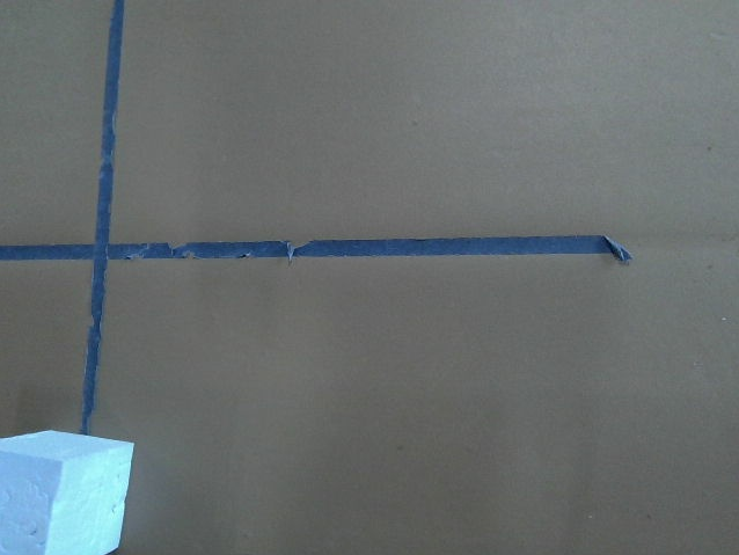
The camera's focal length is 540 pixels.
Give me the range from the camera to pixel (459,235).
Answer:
about 0.309 m
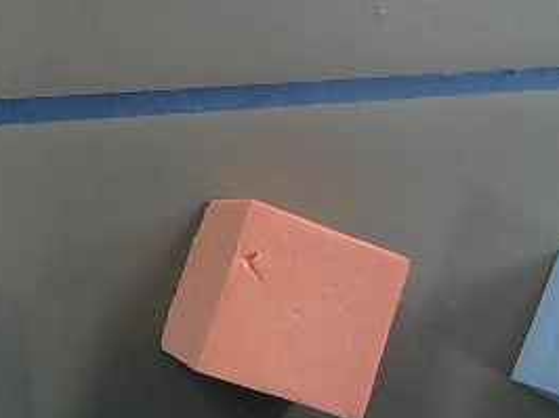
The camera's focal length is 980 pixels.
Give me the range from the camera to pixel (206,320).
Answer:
about 0.337 m
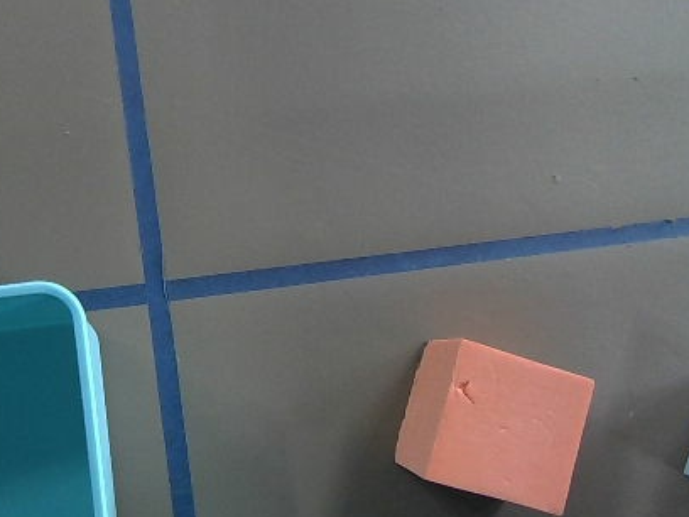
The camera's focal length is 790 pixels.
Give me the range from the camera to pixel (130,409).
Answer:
about 0.360 m
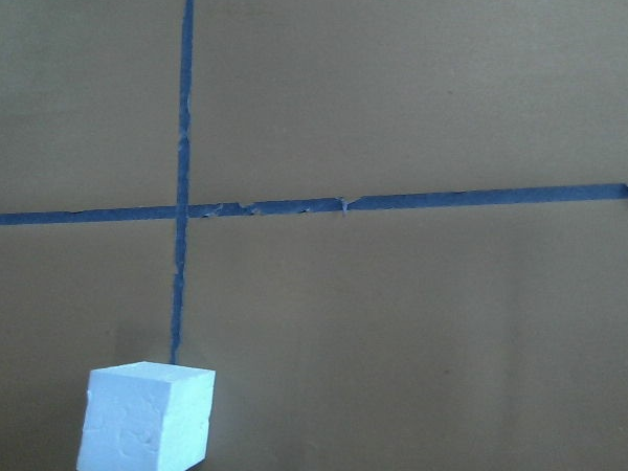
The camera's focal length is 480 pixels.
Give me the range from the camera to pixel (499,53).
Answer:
about 0.331 m
